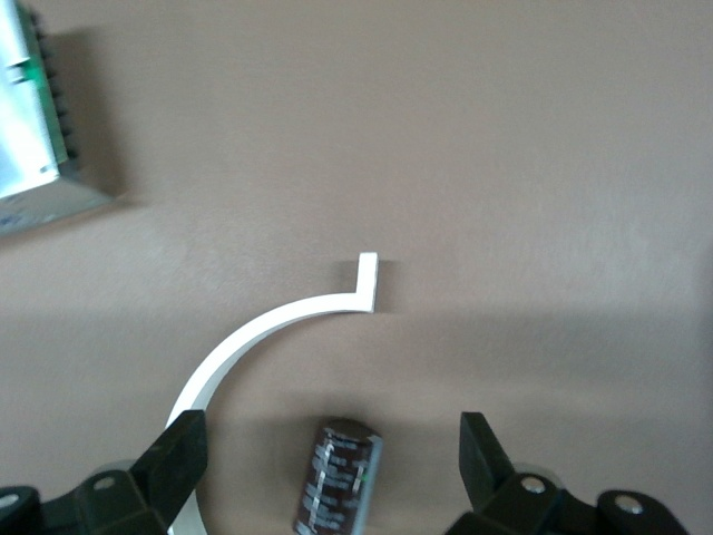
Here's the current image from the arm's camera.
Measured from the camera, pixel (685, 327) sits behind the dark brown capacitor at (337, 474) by 2.6 cm.
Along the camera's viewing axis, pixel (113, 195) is 21.5 cm out.
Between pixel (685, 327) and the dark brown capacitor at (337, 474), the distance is 17.4 cm.
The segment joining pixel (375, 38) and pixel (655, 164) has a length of 15.0 cm.
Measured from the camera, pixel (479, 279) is 20.6 cm away.
